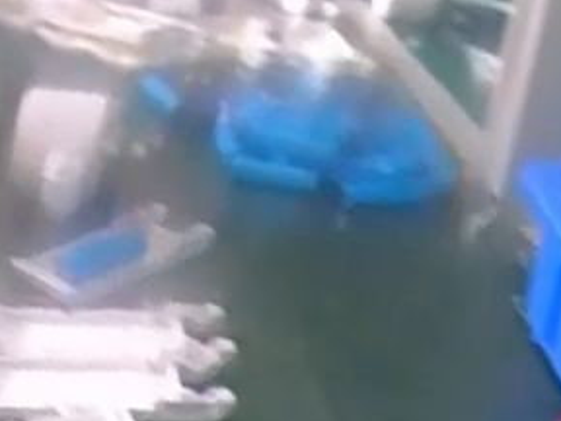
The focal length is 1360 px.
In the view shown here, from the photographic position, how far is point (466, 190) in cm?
76.6

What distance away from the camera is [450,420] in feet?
1.811

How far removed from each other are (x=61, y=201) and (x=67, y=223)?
0.011 meters

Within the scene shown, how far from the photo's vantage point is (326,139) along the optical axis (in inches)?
30.88

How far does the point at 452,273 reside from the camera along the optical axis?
0.658 metres

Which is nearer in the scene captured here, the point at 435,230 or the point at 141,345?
the point at 141,345

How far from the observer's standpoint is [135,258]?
25.41 inches

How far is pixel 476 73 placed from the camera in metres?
1.178

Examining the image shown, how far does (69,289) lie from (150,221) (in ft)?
0.251

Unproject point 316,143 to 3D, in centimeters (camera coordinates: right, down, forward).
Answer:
(2.0, -3.8, 78.0)

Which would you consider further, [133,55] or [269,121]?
[133,55]

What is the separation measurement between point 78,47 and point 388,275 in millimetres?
364

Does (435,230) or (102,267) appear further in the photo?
(435,230)

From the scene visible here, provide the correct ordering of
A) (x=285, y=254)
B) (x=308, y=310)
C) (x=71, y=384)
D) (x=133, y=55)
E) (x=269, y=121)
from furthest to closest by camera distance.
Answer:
1. (x=133, y=55)
2. (x=269, y=121)
3. (x=285, y=254)
4. (x=308, y=310)
5. (x=71, y=384)

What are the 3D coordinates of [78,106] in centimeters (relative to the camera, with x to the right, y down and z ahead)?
(-10.2, -5.3, 68.1)

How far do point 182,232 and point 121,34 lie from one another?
11.58 inches

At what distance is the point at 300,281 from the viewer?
25.24 inches

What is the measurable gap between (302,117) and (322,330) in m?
0.233

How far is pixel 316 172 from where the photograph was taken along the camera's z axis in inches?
30.02

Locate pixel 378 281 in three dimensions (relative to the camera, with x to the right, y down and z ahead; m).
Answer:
(0.046, 0.033, 0.644)

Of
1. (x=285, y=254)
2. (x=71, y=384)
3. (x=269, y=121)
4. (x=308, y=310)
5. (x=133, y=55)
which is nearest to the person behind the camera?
(x=71, y=384)

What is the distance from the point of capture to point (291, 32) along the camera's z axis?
99.9 cm

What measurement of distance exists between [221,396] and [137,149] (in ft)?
0.546
